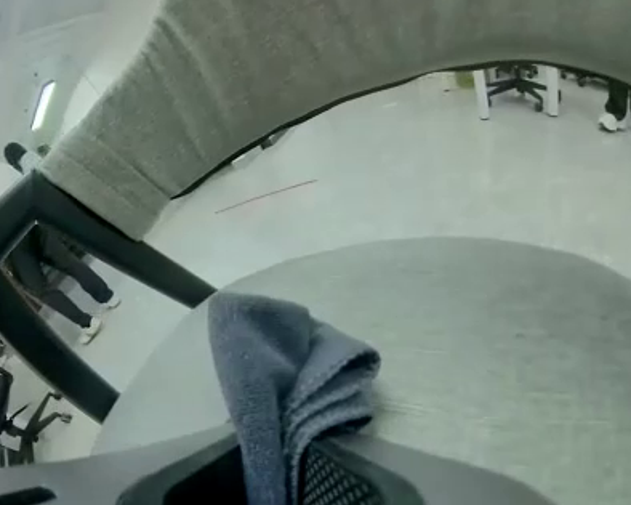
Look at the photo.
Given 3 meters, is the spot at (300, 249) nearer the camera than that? yes
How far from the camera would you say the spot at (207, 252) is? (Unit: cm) 135 centimeters
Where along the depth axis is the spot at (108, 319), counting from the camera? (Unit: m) 1.29 meters
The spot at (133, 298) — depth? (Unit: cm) 134 centimeters
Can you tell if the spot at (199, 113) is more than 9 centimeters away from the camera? yes
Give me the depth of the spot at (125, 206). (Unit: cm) 18 centimeters
